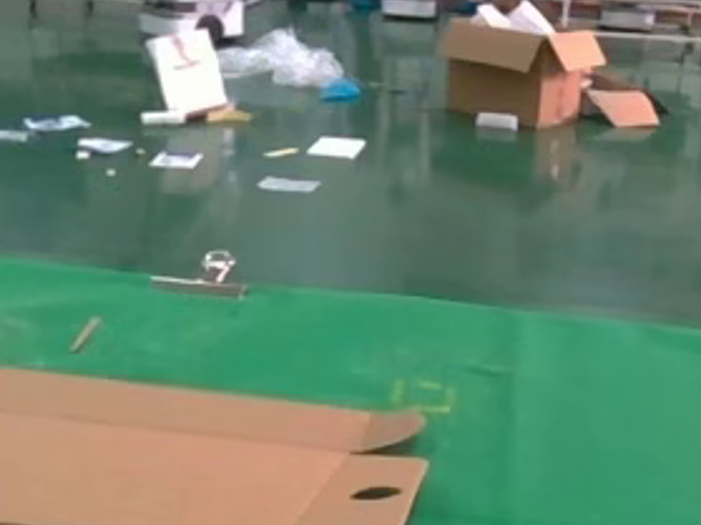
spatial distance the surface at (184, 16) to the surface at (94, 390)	443.4 cm
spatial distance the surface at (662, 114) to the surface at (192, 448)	417.9 cm
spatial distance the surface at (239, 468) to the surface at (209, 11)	457.4 cm
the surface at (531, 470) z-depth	54.1 cm
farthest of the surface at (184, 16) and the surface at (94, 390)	the surface at (184, 16)
